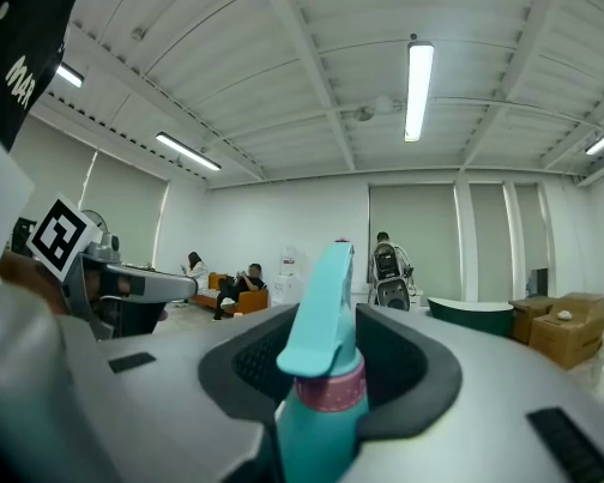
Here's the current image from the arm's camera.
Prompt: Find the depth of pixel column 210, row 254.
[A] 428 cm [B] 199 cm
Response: [A] 428 cm

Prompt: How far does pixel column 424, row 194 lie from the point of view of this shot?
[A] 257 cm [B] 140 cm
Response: [A] 257 cm

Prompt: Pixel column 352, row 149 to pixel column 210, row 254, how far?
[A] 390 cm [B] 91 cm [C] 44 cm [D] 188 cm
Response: [A] 390 cm

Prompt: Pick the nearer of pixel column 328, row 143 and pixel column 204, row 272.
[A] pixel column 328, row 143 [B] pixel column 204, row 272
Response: [A] pixel column 328, row 143

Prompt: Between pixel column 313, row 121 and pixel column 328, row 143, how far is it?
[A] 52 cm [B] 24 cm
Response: [A] 52 cm

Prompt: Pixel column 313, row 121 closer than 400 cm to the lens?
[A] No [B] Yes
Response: [B] Yes

